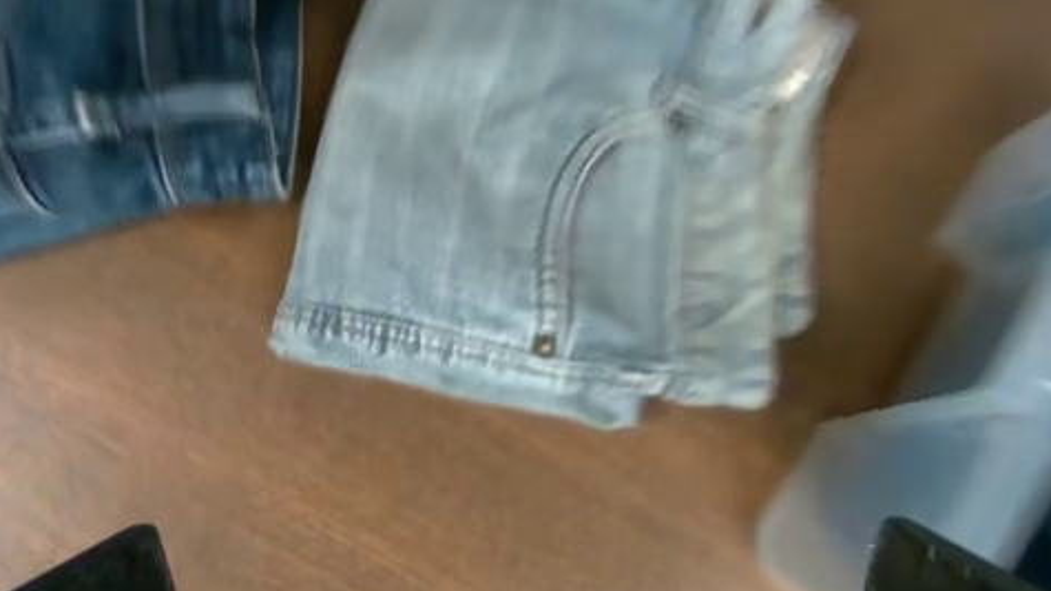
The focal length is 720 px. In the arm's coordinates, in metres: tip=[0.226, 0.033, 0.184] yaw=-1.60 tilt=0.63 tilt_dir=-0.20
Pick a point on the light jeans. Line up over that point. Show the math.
Light jeans: pixel (569, 171)
Where the gripper would land: (462, 470)
Gap right in the picture ≈ 0.038 m
Gap up in the picture ≈ 0.114 m
Picture right, in the arm's axes = (cos(yaw), sin(yaw)) = (cos(-1.60), sin(-1.60)) = (-0.029, -1.000)
Picture up, in the arm's axes = (-sin(yaw), cos(yaw)) = (1.000, -0.029)
Move = gap right × picture right + gap up × picture up = 0.038 × (-0.029, -1.000) + 0.114 × (1.000, -0.029) = (0.113, -0.041) m
Goal = tip + move = (0.226, 0.033) + (0.113, -0.041) = (0.339, -0.008) m
Length of the move = √(0.113² + (-0.041)²) = 0.120 m
Lined up before moving (within 0.02 m)? 0.120 ≥ 0.02, so no
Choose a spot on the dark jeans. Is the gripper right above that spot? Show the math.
Dark jeans: pixel (16, 60)
Where the gripper would land: (462, 470)
Gap right in the picture ≈ -0.156 m
Gap up in the picture ≈ 0.138 m
Picture right, in the arm's axes = (cos(yaw), sin(yaw)) = (cos(-1.60), sin(-1.60)) = (-0.029, -1.000)
Picture up, in the arm's axes = (-sin(yaw), cos(yaw)) = (1.000, -0.029)
Move = gap right × picture right + gap up × picture up = -0.156 × (-0.029, -1.000) + 0.138 × (1.000, -0.029) = (0.143, 0.152) m
Goal = tip + move = (0.226, 0.033) + (0.143, 0.152) = (0.369, 0.185) m
Length of the move = √(0.143² + 0.152²) = 0.209 m
Lined up (within 0.02 m)? 0.209 ≥ 0.02, so no
